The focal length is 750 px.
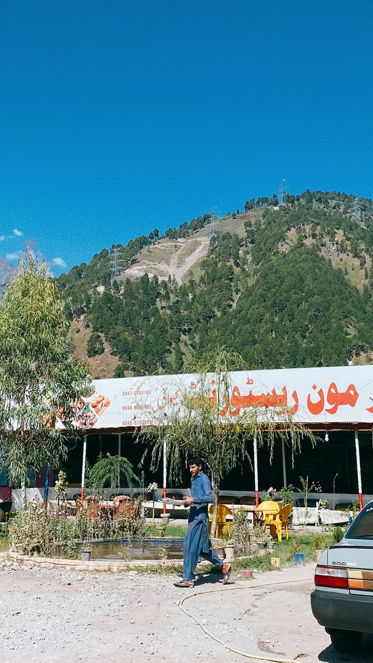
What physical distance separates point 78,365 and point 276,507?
768 cm

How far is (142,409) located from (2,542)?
1015cm

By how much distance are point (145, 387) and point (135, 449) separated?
4.98 metres

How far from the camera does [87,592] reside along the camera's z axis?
33.5 feet

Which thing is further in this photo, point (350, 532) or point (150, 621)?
point (150, 621)

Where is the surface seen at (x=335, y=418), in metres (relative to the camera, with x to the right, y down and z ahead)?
(4.51, 2.62, 22.89)

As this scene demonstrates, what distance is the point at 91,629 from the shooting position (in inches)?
313

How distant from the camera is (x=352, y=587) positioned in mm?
6122

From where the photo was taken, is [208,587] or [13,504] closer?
[208,587]

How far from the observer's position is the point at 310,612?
352 inches

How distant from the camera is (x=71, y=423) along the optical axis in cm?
2214

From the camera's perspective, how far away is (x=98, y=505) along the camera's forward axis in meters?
17.9

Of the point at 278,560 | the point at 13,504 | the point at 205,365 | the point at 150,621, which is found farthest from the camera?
the point at 13,504

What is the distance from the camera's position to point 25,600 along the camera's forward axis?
9.68 metres

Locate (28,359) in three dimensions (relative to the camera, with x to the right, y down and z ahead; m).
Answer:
(-4.20, 0.75, 20.14)

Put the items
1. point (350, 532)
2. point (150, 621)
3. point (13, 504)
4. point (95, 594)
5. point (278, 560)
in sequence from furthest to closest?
point (13, 504) → point (278, 560) → point (95, 594) → point (150, 621) → point (350, 532)

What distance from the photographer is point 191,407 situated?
17322mm

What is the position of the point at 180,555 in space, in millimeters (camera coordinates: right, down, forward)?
(-106, 3929, 13649)

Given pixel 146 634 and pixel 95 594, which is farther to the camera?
pixel 95 594

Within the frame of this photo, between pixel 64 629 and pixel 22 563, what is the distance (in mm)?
5199

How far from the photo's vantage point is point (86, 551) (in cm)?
1241

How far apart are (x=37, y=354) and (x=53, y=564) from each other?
8.84 meters

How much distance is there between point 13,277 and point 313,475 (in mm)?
12409
